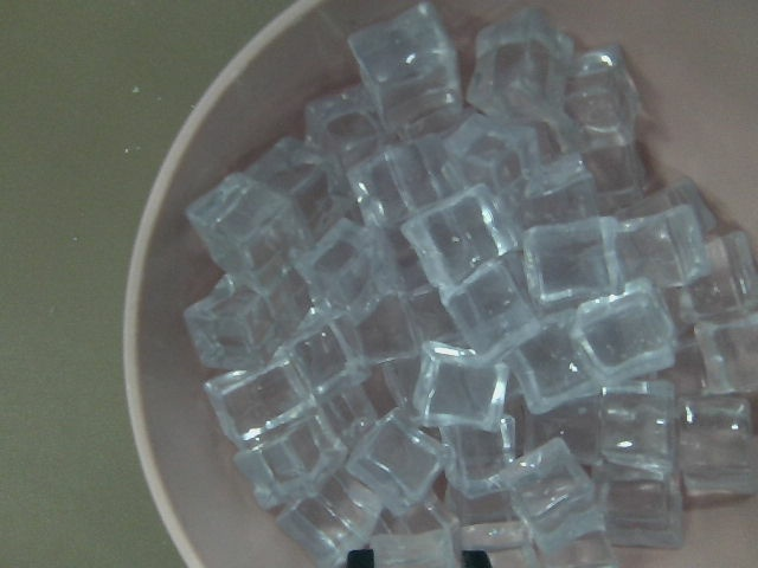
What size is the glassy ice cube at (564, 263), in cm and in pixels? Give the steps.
True span: about 2.7 cm
Edges: (525, 270), (616, 256)
Span in pixels = sqrt((616 - 525)^2 + (270 - 256)^2) = 92 px
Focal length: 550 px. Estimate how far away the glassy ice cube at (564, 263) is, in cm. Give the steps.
Distance from the camera = focal length * true span / span in pixels = 550 * 2.7 / 92 = 16.1 cm
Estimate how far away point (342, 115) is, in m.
0.155
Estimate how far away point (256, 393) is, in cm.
15.6
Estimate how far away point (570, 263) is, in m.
0.161
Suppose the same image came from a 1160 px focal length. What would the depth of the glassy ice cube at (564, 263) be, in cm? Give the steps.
Distance from the camera = focal length * true span / span in pixels = 1160 * 2.7 / 92 = 34.0 cm
